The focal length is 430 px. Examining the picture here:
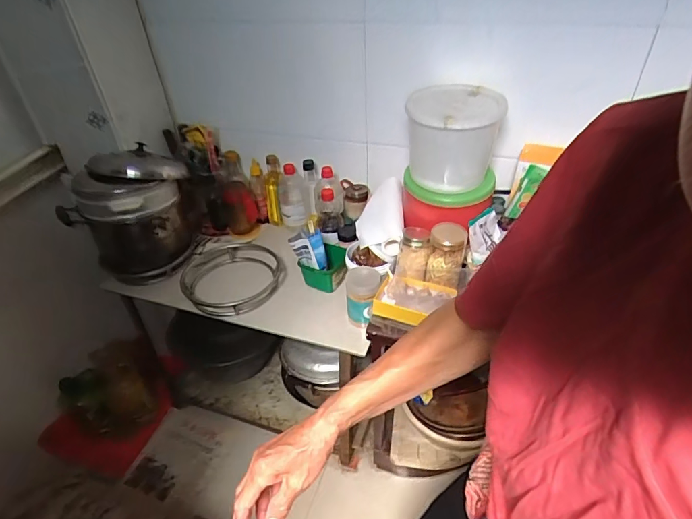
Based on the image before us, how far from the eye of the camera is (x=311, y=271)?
1091 millimetres

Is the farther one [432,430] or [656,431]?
[432,430]

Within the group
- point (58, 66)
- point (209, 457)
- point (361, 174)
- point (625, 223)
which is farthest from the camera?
point (361, 174)

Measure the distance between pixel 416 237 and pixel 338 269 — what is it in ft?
0.78

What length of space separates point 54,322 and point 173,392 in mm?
454

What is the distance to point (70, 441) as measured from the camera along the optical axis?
1390 millimetres

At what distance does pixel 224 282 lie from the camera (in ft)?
4.10

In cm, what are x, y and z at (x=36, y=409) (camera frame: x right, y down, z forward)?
(-101.3, 49.0, 139.2)

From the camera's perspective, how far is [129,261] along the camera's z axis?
1.14 m

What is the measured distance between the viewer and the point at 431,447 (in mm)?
1269

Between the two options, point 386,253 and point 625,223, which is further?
point 386,253

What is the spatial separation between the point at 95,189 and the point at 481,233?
902mm

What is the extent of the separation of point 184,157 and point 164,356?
81.6 centimetres

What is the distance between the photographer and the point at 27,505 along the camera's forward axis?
4.176ft

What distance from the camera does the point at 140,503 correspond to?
4.227 feet

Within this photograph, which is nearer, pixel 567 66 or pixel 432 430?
pixel 567 66

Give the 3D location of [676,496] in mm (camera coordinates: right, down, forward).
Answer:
(138, 99, 178)

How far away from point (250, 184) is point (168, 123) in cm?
30.2

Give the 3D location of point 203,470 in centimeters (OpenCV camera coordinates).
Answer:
(-45.3, 67.1, 135.2)

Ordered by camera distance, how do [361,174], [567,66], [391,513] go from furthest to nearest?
[361,174] → [391,513] → [567,66]

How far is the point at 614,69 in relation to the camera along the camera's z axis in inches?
35.95

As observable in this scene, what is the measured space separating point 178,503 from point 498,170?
1.32 meters

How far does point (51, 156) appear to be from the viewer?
1165mm
